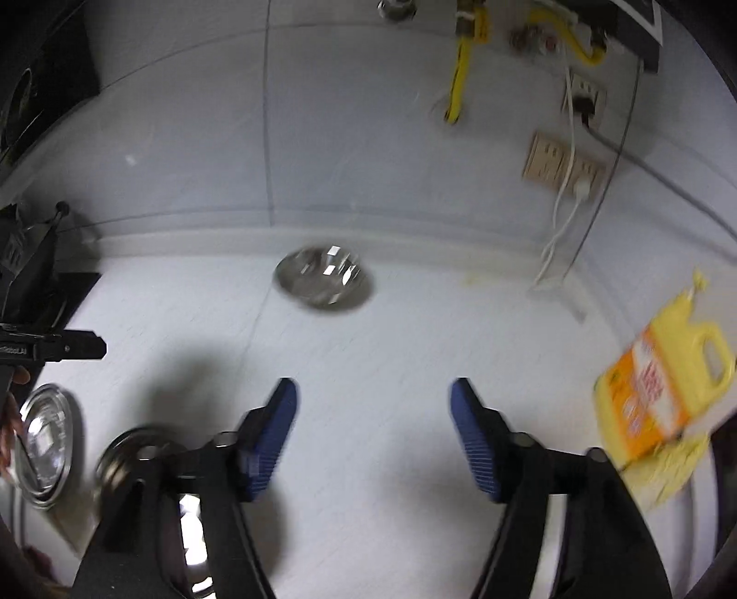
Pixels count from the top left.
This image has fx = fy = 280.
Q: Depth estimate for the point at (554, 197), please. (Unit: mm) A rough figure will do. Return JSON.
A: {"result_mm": 380}
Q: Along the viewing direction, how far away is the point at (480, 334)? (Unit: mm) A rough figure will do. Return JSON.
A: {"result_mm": 372}
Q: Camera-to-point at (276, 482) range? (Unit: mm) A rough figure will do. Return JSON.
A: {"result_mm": 217}
